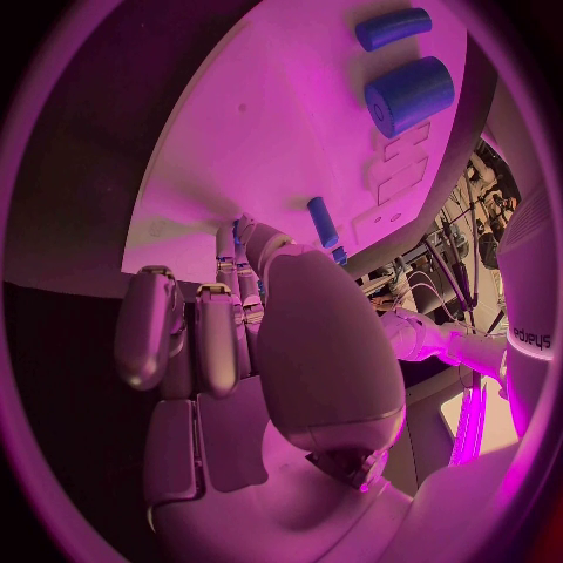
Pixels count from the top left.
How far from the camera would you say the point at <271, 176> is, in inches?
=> Roughly 4.5 in from the viewpoint.
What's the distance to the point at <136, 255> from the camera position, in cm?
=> Looks like 14.1 cm.
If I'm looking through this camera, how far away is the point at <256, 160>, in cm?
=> It's 9.9 cm away.
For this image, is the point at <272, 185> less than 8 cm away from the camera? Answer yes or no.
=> no
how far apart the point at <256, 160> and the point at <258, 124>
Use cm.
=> Approximately 2.2 cm.
